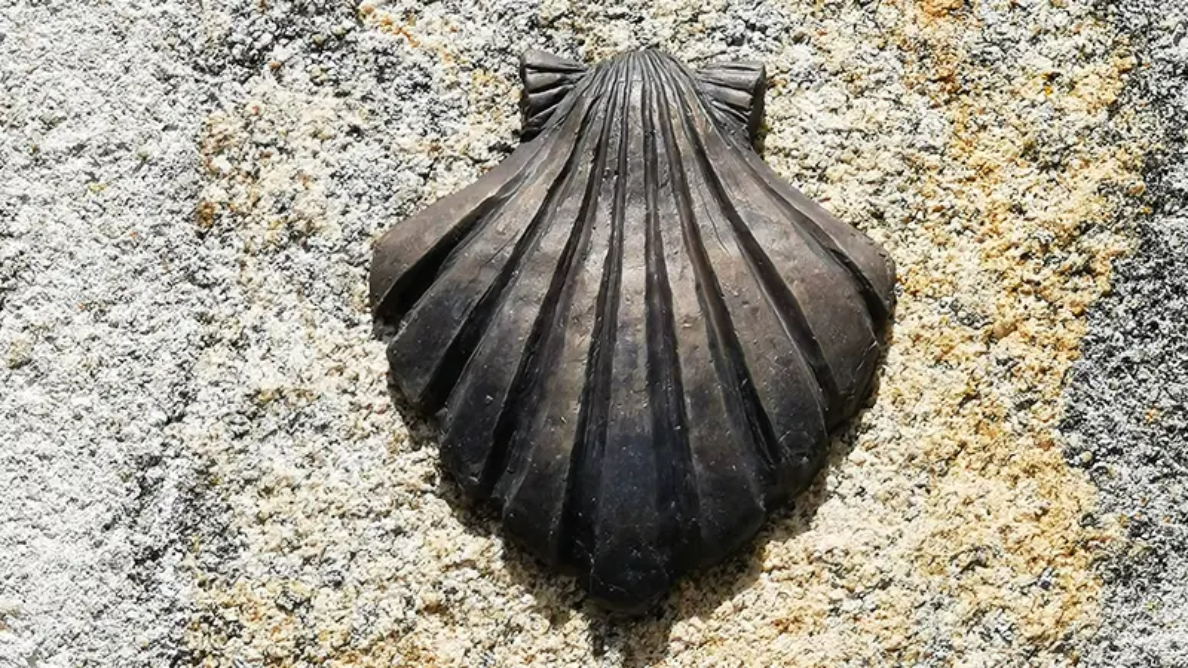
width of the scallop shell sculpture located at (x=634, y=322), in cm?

12.8 cm

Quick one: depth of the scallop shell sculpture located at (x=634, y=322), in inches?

23.7 in

